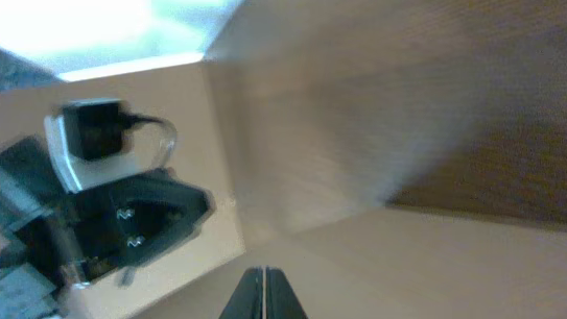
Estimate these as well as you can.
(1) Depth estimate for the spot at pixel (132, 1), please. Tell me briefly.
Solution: The spot at pixel (132, 1) lies at roughly 437 mm from the camera.
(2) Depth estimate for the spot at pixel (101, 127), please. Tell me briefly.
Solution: The spot at pixel (101, 127) lies at roughly 257 mm from the camera.
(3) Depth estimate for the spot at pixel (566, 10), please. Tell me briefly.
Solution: The spot at pixel (566, 10) lies at roughly 139 mm from the camera.
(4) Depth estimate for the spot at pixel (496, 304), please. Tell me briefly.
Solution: The spot at pixel (496, 304) lies at roughly 120 mm from the camera.
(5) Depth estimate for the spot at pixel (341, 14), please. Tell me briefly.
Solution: The spot at pixel (341, 14) lies at roughly 268 mm from the camera.
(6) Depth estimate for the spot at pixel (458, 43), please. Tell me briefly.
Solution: The spot at pixel (458, 43) lies at roughly 184 mm from the camera.
